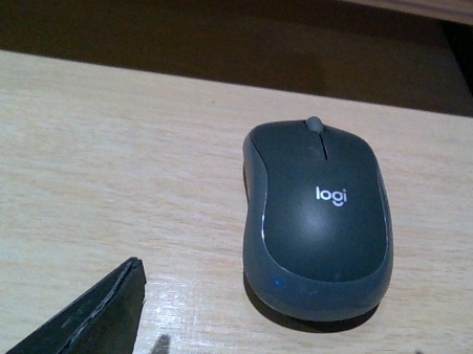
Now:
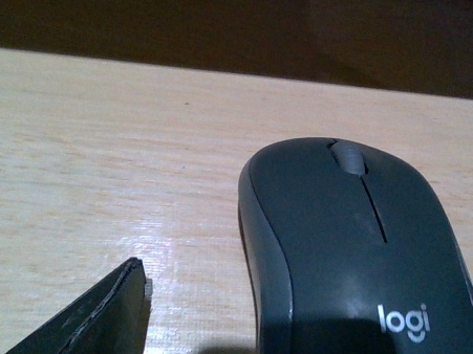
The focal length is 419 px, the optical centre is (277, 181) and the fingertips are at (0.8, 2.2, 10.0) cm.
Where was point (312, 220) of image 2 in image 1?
[283, 152]
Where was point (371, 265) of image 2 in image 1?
[315, 169]
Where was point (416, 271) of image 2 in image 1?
[343, 178]
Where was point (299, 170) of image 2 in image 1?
[280, 130]
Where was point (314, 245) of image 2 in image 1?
[282, 163]
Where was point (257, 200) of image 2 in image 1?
[253, 145]
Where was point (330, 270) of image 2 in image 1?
[290, 174]
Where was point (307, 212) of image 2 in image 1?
[281, 148]
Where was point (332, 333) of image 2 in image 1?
[289, 202]
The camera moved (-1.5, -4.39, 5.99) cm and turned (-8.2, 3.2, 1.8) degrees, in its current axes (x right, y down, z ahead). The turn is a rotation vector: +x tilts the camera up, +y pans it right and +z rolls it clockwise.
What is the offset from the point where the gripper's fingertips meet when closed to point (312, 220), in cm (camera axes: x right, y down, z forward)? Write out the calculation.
Match in image 1: (283, 152)
Lens distortion: small
Corrected for the turn = (283, 152) rotated by (8.2, -3.2, -1.8) degrees = (258, 91)
Shift in y = 91 − 220 = -129 px
Pixels from centre = 91 − 181 = -90 px
Depth = (focal length × move down − pixels from centre × move ahead) / shift = (419 × (-4.39) − (-90) × 5.99) / (-129) = (-1839.41 − (-539.1)) / (-129) = -1300.31 / (-129) = 10.1 cm
Right of the camera = (x − centre x) × depth / focal length = (312 − 277) × 10.1 / 419 = 0.8 cm
Down from the camera = (y − centre y) × depth / focal length = (220 − 181) × 10.1 / 419 = 0.9 cm
Offset = (right, down, depth) − fingertips = (0.8, 0.9, 10.1) − (0.8, 2.2, 10.0) = (0.0, -1.3, 0.1) cm
Would closing now pinch that exact spot? maybe
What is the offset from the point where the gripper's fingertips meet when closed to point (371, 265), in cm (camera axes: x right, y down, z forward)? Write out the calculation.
Match in image 1: (315, 169)
Lens distortion: small
Corrected for the turn = (315, 169) rotated by (8.2, -3.2, -1.8) degrees = (290, 108)
Shift in y = 108 − 265 = -157 px
Pixels from centre = 108 − 181 = -73 px
Depth = (focal length × move down − pixels from centre × move ahead) / shift = (419 × (-4.39) − (-73) × 5.99) / (-157) = (-1839.41 − (-437.27)) / (-157) = -1402.14 / (-157) = 8.9 cm
Right of the camera = (x − centre x) × depth / focal length = (371 − 277) × 8.9 / 419 = 2.0 cm
Down from the camera = (y − centre y) × depth / focal length = (265 − 181) × 8.9 / 419 = 1.8 cm
Offset = (right, down, depth) − fingertips = (2.0, 1.8, 8.9) − (0.8, 2.2, 10.0) = (1.2, -0.4, -1.1) cm
Would closing now pinch that exact spot? yes
